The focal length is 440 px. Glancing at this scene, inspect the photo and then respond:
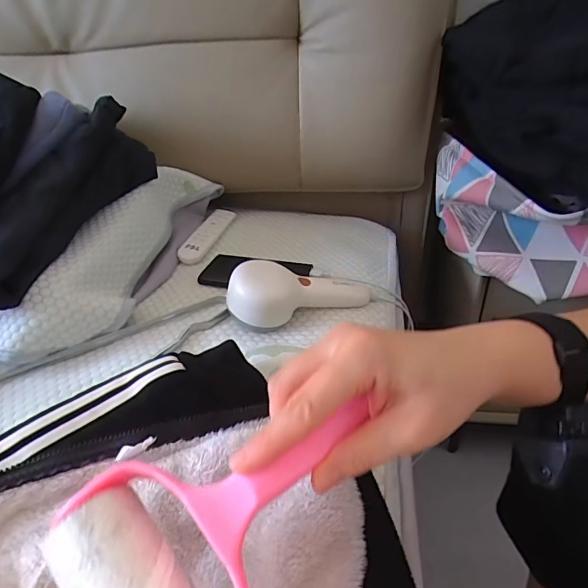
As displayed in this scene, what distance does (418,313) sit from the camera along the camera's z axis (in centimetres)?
115.6

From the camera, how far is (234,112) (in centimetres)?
79.4

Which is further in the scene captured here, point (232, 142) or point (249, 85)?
point (232, 142)

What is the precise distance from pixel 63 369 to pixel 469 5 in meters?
0.61

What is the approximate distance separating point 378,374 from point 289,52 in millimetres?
575

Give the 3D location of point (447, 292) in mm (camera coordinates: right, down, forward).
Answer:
(385, -5, 1103)

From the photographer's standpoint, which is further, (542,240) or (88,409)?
(542,240)

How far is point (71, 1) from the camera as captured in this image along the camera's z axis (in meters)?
0.65

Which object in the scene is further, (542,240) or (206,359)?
(542,240)

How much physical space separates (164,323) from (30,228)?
178mm

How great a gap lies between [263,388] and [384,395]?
6.71 inches

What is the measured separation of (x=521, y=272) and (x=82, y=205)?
1.938 ft

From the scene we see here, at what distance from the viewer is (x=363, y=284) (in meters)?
0.56

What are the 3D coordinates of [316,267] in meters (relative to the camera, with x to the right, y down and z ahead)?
(0.031, -0.037, 0.599)

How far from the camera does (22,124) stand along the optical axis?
0.50m

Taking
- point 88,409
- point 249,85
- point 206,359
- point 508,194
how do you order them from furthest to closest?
point 249,85 > point 508,194 > point 206,359 > point 88,409

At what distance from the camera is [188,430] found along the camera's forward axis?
328 mm

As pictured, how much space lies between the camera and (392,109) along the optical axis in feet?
2.59

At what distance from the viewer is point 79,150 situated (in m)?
0.54

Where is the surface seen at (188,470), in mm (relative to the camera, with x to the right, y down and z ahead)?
(-72, 121, 301)

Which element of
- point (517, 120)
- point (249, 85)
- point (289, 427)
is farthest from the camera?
point (249, 85)

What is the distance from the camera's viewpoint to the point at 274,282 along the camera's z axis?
19.23 inches

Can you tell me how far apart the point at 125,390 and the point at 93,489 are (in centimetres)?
15.2
